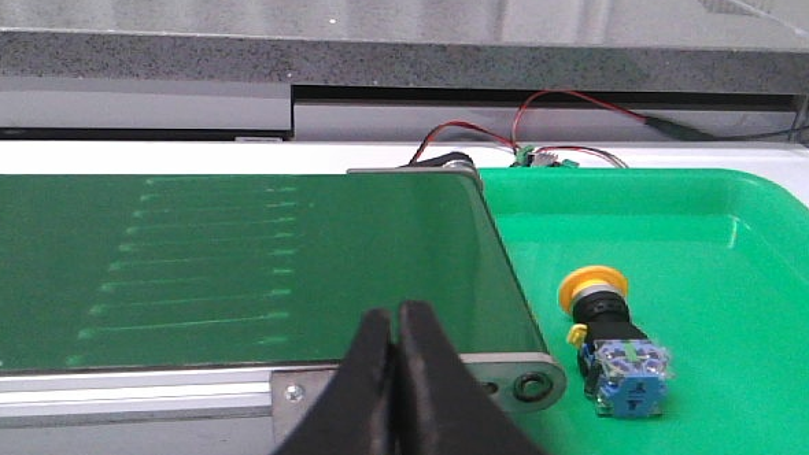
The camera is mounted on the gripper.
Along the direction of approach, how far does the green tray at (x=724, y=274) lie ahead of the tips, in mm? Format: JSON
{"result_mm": 285}
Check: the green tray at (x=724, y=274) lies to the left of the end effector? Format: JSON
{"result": false}
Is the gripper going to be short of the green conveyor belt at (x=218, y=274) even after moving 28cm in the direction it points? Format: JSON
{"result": false}
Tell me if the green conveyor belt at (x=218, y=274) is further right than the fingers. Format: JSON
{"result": false}
